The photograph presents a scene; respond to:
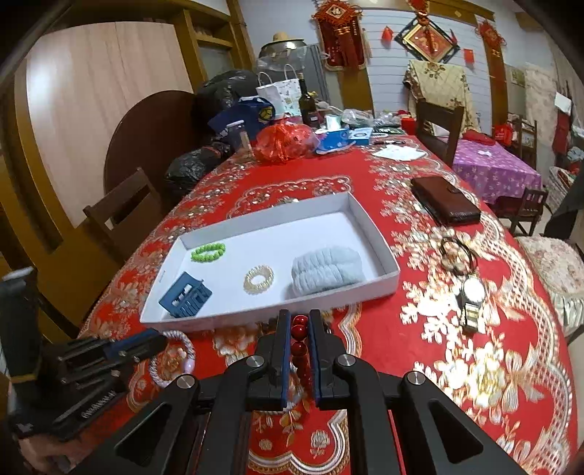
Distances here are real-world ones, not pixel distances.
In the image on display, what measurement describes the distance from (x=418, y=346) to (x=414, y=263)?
0.389 ft

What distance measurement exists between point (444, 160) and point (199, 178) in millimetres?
994

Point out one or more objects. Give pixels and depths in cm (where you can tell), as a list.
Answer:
- brown wallet [445, 201]: 32.1 cm
- white tray [372, 289]: 23.0 cm
- red bead bracelet [300, 331]
- watch [471, 296]: 19.2 cm

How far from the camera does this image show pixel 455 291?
216 mm

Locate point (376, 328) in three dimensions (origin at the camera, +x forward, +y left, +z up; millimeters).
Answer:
(216, -86, -71)

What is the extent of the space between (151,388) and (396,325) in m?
0.299

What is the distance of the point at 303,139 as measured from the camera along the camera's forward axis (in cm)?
70.8

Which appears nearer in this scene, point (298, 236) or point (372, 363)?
point (372, 363)

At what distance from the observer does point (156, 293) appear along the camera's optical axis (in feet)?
0.993

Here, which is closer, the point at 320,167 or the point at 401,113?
the point at 320,167

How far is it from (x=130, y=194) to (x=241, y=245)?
2.678ft

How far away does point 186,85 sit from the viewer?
4.104ft

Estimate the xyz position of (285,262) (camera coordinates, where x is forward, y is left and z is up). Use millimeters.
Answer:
(322, 12, -5)

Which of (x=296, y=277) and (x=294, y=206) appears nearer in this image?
(x=296, y=277)

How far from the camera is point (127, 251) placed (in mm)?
750

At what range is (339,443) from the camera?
13.8 cm

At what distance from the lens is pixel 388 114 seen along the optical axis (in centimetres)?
91.0

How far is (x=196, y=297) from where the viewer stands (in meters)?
0.285
